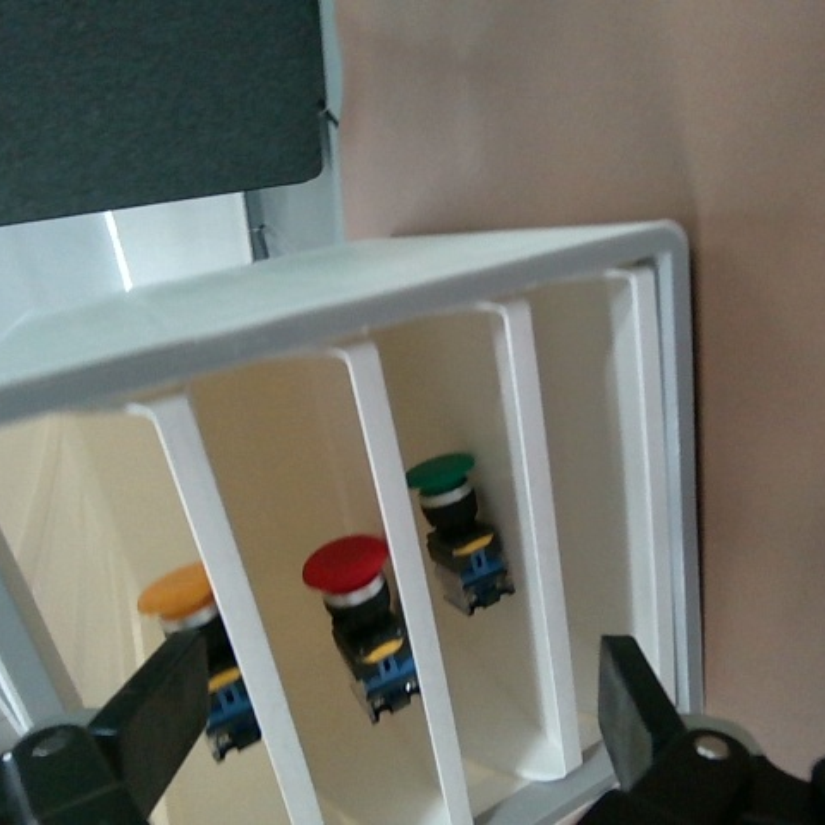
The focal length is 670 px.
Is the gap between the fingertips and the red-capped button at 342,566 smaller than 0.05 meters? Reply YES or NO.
NO

